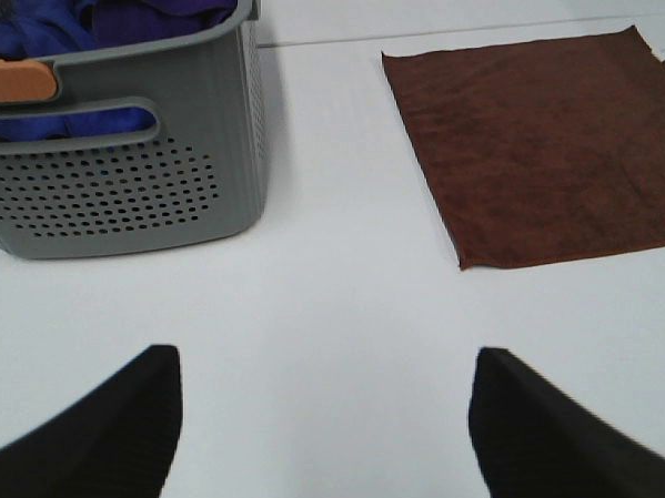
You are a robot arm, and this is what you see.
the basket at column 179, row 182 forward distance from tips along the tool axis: 30.0 cm.
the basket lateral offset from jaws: 10.8 cm left.
